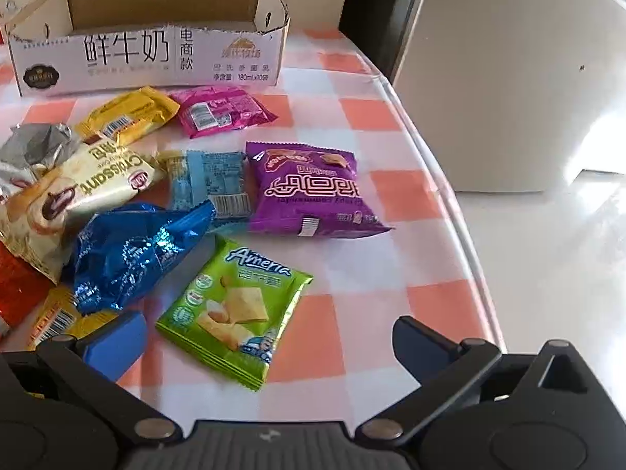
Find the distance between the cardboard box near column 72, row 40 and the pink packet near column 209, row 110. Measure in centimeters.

approx 15 cm

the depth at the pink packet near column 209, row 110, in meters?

The pink packet near column 209, row 110 sits about 0.32 m away.

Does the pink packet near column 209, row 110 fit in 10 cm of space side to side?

Yes

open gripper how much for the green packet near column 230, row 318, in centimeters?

Maybe 6 cm.

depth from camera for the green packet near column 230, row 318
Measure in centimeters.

22 cm or so.

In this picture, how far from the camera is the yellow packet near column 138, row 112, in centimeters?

31 cm or so.

